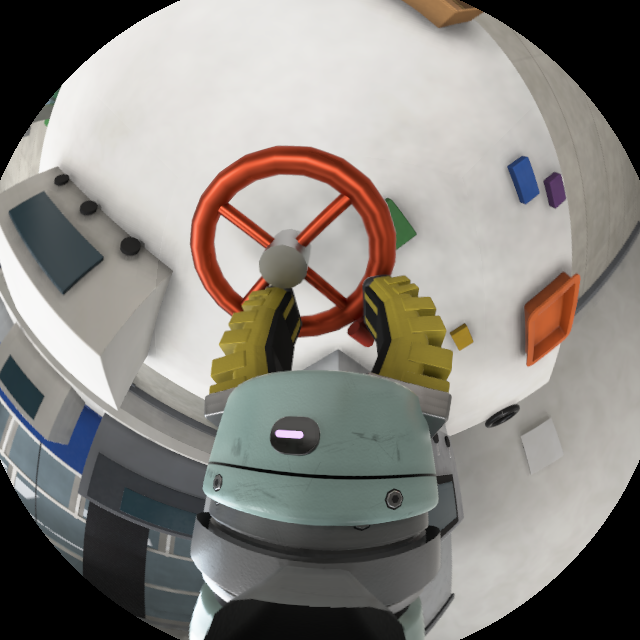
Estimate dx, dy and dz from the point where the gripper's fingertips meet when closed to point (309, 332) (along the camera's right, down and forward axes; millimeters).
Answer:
(-13, 13, 26)

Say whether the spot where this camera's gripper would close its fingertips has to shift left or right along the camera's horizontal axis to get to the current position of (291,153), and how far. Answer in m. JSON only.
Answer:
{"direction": "left", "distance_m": 0.019}

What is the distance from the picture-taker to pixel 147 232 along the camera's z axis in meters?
0.187

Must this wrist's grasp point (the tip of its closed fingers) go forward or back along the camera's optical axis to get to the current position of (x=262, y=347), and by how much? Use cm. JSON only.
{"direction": "back", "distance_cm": 3.5}

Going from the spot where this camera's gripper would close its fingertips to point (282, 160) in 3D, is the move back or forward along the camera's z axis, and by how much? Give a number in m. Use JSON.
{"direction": "back", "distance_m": 0.043}

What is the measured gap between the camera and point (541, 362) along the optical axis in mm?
347

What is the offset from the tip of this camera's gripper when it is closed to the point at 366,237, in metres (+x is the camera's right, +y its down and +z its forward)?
(0.041, -0.079, 0.080)

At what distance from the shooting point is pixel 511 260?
0.627ft

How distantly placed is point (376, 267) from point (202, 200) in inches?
4.01

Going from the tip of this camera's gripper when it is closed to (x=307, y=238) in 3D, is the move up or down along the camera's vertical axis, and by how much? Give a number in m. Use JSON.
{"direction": "up", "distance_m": 0.038}

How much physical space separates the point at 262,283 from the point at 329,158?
3.17 inches

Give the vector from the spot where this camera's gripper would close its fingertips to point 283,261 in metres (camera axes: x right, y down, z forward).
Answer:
(-0.025, -0.025, -0.015)

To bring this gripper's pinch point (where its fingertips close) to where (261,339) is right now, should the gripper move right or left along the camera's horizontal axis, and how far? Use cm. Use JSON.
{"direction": "left", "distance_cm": 3.1}

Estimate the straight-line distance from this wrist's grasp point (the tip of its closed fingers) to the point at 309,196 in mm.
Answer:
125

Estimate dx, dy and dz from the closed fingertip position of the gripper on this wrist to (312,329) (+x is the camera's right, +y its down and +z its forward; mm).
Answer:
(-11, 11, 25)

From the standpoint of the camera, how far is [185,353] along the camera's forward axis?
13.40 inches

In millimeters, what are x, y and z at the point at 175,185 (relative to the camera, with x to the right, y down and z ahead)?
(-155, -144, 155)

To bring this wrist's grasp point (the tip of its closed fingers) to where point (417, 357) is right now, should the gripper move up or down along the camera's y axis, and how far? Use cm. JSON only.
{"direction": "down", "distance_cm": 1.7}

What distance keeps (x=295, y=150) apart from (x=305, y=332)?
4.38 inches

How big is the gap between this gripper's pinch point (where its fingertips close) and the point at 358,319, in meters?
0.030
